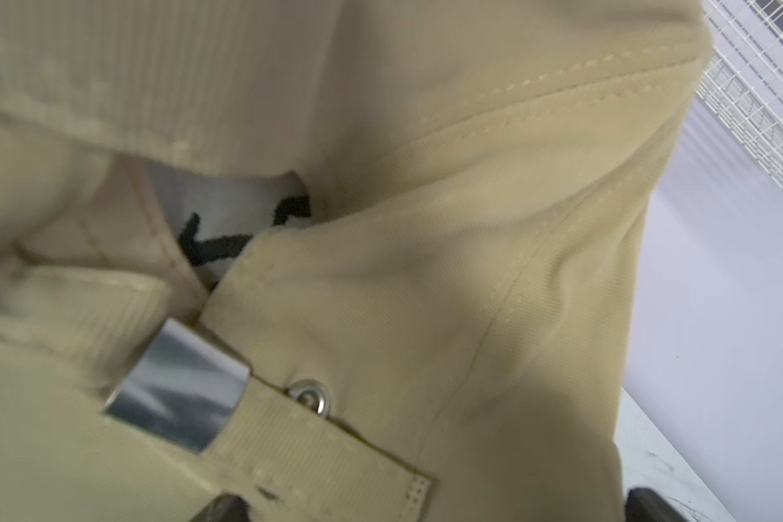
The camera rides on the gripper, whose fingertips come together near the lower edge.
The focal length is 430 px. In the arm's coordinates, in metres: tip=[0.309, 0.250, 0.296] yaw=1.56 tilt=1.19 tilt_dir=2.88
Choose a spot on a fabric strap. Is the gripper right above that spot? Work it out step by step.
Fabric strap: at (330, 466)
Spot straight below the gripper: (427, 516)
Error right in the image ≈ -0.022 m
Error up in the image ≈ 0.008 m
Image right, in the arm's axes = (cos(yaw), sin(yaw)) = (cos(1.56), sin(1.56)) = (0.011, 1.000)
Image up, in the arm's axes = (-sin(yaw), cos(yaw)) = (-1.000, 0.011)
Move = error right * image right + error up * image up = -0.022 * (0.011, 1.000) + 0.008 * (-1.000, 0.011) = (-0.008, -0.022) m
Goal = tip + move = (0.309, 0.250) + (-0.008, -0.022) = (0.301, 0.228) m
Distance to move = sqrt((-0.008)^2 + (-0.022)^2) = 0.023 m
Lined up (within 0.02 m)? 0.023 >= 0.02, so no
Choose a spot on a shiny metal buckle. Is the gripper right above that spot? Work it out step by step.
Shiny metal buckle: at (176, 391)
Spot straight below the gripper: (427, 516)
Error right in the image ≈ -0.056 m
Error up in the image ≈ 0.016 m
Image right, in the arm's axes = (cos(yaw), sin(yaw)) = (cos(1.56), sin(1.56)) = (0.011, 1.000)
Image up, in the arm's axes = (-sin(yaw), cos(yaw)) = (-1.000, 0.011)
Move = error right * image right + error up * image up = -0.056 * (0.011, 1.000) + 0.016 * (-1.000, 0.011) = (-0.017, -0.056) m
Goal = tip + move = (0.309, 0.250) + (-0.017, -0.056) = (0.292, 0.194) m
Distance to move = sqrt((-0.017)^2 + (-0.056)^2) = 0.059 m
Lined up (within 0.02 m)? 0.059 >= 0.02, so no
